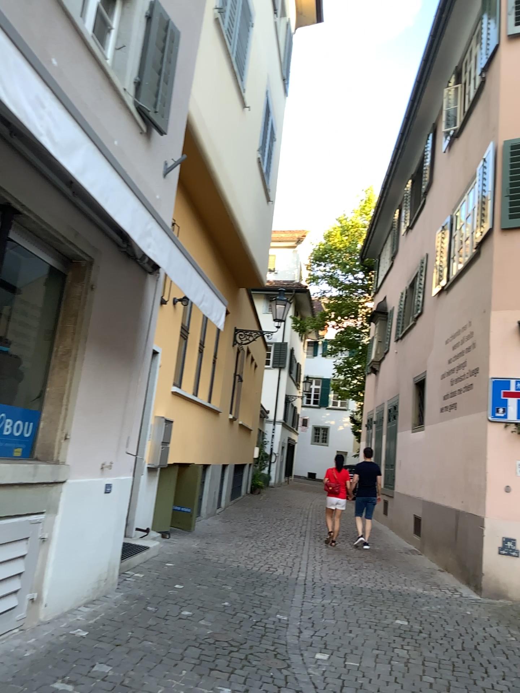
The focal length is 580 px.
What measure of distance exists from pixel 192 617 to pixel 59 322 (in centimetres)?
254

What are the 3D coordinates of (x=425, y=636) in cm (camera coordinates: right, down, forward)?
(141, 252, 488)

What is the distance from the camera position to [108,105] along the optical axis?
4.32 m

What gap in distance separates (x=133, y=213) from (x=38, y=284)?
2046 mm

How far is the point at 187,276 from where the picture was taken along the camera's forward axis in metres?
3.91

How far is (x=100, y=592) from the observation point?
485 cm

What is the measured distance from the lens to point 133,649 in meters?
3.77

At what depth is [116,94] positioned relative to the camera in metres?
4.50

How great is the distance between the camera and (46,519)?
394 centimetres

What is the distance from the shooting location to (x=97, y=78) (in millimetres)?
4145

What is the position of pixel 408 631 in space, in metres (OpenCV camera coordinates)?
(1.29, 2.51, 4.97)

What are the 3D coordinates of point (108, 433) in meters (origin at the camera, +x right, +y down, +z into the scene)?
(-1.27, 0.79, 4.86)

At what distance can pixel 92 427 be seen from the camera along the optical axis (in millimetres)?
4566

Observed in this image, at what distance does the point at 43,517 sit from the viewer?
154 inches

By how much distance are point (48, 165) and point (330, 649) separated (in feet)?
13.0
